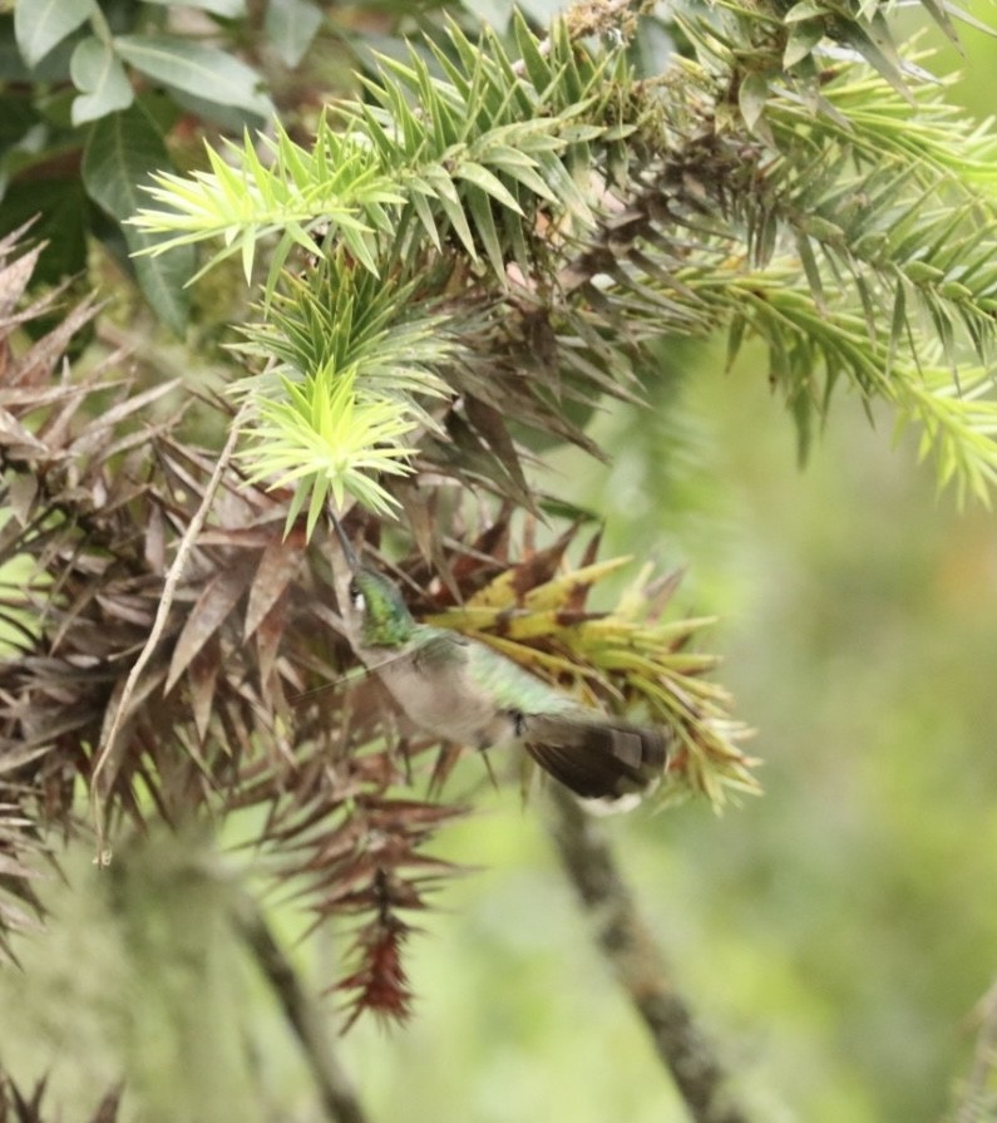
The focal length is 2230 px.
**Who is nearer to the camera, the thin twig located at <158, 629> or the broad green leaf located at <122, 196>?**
The thin twig is the nearer one.

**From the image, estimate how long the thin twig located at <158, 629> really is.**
I'd say 10.7 centimeters.

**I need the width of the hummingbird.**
I'd estimate 2.3 centimeters.

